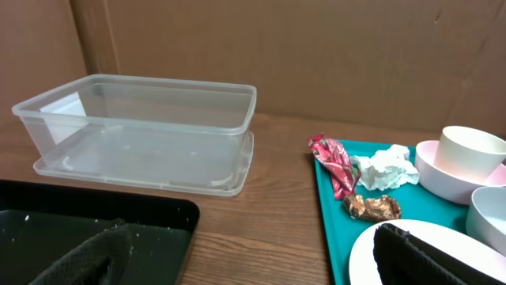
- vector from the fingertips to the red wrapper, camera axes (x right, y down, z forward), in mm?
= 125, -24, 338
